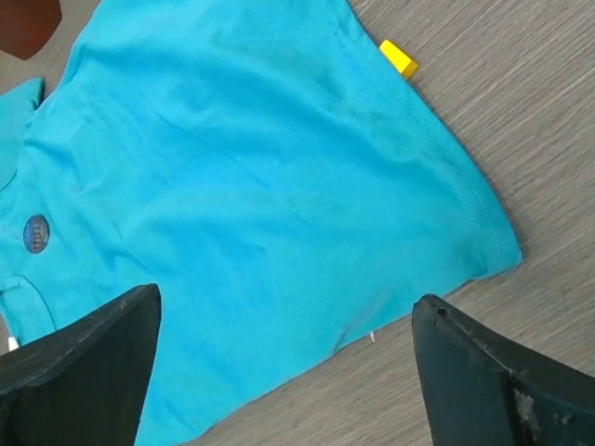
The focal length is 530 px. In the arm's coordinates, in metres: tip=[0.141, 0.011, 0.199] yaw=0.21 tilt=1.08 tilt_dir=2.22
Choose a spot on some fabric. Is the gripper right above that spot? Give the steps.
Fabric: pixel (232, 167)
Going straight down, the gripper lands at: (494, 284)
Error right in the image ≈ -0.199 m
Error up in the image ≈ 0.087 m
Image right, in the arm's axes = (cos(yaw), sin(yaw)) = (cos(0.21), sin(0.21)) = (0.978, 0.208)
Image up, in the arm's axes = (-sin(yaw), cos(yaw)) = (-0.208, 0.978)
Move = error right × image right + error up × image up = -0.199 × (0.978, 0.208) + 0.087 × (-0.208, 0.978) = (-0.213, 0.044) m
New position = tip + move = (0.141, 0.011) + (-0.213, 0.044) = (-0.072, 0.055) m
Length of the move = √((-0.213)² + 0.044²) = 0.217 m
Lined up (within 0.02 m)? 0.217 ≥ 0.02, so no
